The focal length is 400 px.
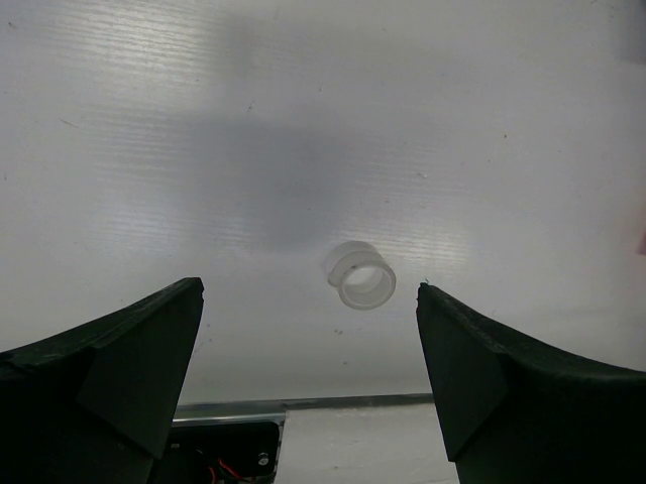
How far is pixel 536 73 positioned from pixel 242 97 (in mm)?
227

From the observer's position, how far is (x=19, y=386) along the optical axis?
0.198 ft

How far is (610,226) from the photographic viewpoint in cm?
39.0

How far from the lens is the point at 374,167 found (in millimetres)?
311

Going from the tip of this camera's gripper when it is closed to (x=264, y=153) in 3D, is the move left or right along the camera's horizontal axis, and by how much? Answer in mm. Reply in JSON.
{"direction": "left", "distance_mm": 36}

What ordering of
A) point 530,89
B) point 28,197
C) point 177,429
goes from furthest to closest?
1. point 177,429
2. point 530,89
3. point 28,197

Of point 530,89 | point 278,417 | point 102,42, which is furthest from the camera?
point 278,417

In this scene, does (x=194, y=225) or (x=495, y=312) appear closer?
(x=194, y=225)

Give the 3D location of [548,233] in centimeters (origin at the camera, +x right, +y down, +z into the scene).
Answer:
(21.6, -1.2, 37.7)

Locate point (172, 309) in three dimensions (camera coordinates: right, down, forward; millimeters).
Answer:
(-47, 20, 122)

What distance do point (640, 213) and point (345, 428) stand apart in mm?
373

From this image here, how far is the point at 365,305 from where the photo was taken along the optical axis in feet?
1.137

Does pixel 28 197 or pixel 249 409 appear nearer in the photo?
pixel 28 197

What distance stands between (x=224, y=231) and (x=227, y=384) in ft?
0.513

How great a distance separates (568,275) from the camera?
40.7cm

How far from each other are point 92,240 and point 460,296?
32.4cm

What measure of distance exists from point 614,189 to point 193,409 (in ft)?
1.478

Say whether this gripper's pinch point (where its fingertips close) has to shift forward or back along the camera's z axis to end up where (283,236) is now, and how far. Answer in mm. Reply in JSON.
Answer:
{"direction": "forward", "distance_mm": 170}

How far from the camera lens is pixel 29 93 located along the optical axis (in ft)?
0.793

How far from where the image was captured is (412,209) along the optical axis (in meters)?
0.334

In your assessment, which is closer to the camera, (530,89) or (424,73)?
(424,73)

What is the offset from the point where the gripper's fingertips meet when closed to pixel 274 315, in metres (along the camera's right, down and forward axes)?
(-0.037, 0.044, 0.199)

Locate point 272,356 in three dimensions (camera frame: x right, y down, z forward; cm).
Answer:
(-4.7, 10.3, 36.8)

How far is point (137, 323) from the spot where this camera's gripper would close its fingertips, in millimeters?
64

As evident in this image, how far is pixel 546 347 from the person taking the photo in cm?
8.5

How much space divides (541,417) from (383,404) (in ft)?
1.274

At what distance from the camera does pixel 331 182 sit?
0.308 meters
